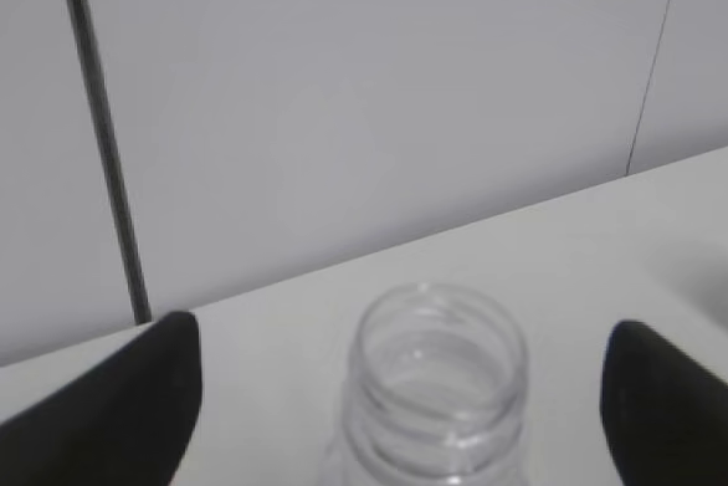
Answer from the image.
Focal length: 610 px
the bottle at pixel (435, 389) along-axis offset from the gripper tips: 14.6 centimeters
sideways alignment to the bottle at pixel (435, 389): 1.6 centimeters to the right
